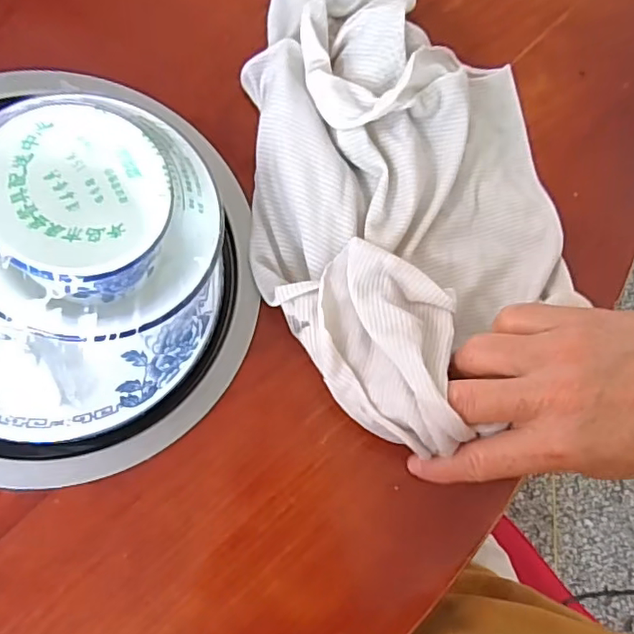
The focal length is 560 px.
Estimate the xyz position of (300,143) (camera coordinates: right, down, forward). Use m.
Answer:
(-0.008, -0.086, 0.305)

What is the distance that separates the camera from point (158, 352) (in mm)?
282

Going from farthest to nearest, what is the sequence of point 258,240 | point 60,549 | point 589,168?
point 589,168
point 258,240
point 60,549

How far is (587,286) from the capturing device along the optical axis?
1.097 feet

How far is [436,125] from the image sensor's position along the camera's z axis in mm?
321

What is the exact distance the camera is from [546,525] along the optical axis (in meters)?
1.046

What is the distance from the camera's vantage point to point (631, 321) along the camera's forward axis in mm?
247

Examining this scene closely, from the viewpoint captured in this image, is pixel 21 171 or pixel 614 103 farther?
pixel 614 103

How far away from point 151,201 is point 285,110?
0.103 m

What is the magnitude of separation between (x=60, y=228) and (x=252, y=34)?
186 mm

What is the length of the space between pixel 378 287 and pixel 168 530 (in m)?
0.160

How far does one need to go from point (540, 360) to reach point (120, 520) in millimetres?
213

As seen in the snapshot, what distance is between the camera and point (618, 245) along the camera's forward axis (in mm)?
344

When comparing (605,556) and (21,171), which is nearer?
(21,171)

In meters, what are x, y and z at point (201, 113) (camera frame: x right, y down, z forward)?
(-0.063, -0.108, 0.331)

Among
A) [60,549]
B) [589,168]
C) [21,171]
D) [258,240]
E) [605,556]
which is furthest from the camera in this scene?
[605,556]

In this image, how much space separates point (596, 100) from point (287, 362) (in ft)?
0.819

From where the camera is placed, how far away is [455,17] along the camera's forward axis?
0.373 m

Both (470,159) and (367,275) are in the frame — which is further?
(470,159)

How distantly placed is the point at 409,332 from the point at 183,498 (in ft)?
0.457

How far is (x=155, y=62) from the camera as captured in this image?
34.4 cm

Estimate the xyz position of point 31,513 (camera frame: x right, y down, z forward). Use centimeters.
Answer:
(-14.0, 9.7, 26.6)

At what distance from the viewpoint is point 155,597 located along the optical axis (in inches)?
10.23
